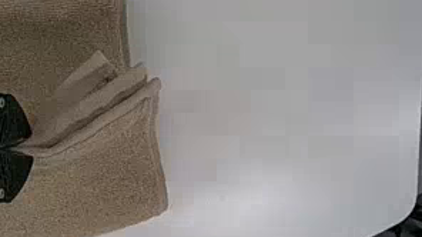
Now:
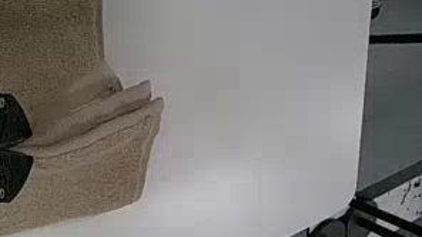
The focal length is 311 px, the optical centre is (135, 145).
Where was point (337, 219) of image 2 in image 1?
[388, 229]
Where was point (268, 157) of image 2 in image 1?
[312, 164]
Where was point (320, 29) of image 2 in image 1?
[365, 19]
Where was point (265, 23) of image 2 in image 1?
[303, 17]
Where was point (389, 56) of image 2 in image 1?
out of view
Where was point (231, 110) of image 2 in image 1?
[268, 113]
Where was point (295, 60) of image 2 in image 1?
[339, 56]
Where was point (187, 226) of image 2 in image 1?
out of view
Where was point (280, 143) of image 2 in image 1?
[324, 148]
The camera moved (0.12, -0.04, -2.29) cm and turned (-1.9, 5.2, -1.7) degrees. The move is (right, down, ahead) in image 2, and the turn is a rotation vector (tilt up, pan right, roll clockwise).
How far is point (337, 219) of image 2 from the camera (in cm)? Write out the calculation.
Match in image 1: (388, 229)
Lens distortion: small
Corrected for the turn = (388, 229) rotated by (1.9, -5.2, 1.7) degrees = (340, 220)
Parallax in x = 340 − 337 = 3 px, too small to triangulate
Estimated depth ≈ 190.9 cm
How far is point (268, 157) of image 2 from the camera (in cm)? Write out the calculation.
Match in image 1: (312, 164)
Lens distortion: small
Corrected for the turn = (312, 164) rotated by (1.9, -5.2, 1.7) degrees = (276, 158)
Parallax in x = 276 − 268 = 8 px, too small to triangulate
Estimated depth ≈ 44.4 cm
